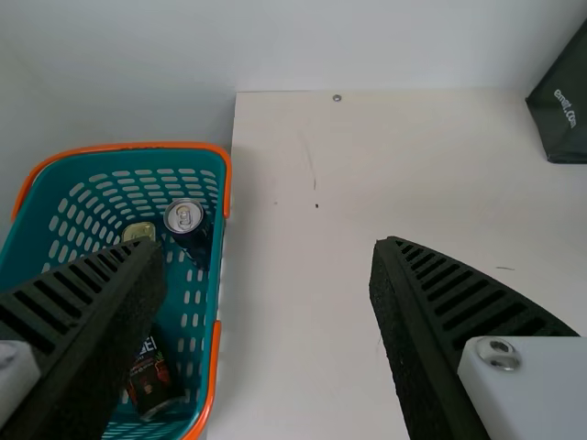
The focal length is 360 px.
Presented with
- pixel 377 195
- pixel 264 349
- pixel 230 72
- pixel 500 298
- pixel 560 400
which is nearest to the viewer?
pixel 560 400

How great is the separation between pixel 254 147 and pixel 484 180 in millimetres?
345

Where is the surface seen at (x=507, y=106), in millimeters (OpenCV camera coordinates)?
(349, -175, 577)

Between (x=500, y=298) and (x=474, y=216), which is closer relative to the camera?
(x=500, y=298)

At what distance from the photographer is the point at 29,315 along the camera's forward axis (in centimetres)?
7.9

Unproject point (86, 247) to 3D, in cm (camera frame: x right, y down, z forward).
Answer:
(-31.8, 5.2, 54.7)

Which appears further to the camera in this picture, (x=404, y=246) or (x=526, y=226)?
(x=526, y=226)

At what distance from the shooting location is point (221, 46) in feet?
1.742

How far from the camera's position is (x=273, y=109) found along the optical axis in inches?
23.24

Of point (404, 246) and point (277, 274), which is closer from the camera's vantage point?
point (404, 246)

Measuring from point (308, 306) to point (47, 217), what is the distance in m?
0.367

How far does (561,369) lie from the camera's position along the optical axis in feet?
0.200

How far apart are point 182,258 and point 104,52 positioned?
34.6 cm

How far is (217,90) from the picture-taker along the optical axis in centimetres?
60.2

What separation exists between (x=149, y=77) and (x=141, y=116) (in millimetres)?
98

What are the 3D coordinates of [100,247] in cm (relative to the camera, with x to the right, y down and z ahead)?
(-31.3, 5.4, 57.6)

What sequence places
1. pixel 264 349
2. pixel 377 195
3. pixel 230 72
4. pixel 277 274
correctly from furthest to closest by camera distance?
pixel 230 72
pixel 377 195
pixel 277 274
pixel 264 349

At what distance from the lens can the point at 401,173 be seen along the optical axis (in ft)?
1.723

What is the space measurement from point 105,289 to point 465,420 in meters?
0.085

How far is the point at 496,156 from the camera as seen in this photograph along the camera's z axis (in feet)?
1.752

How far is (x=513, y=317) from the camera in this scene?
8.0cm

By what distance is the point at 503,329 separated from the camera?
0.250ft

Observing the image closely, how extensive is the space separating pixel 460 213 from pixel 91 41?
58.6 centimetres
